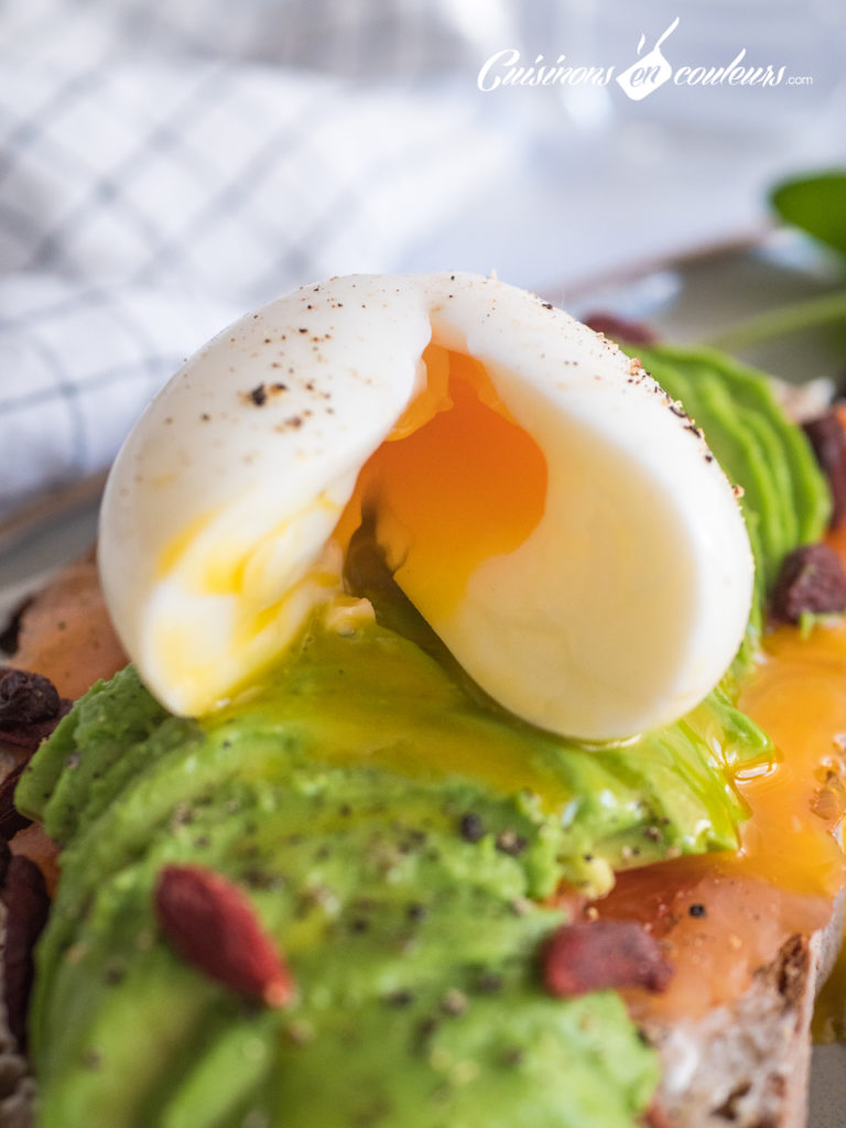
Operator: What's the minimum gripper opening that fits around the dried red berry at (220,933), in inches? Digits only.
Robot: 0.3
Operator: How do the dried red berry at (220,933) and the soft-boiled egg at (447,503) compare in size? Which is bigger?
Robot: soft-boiled egg
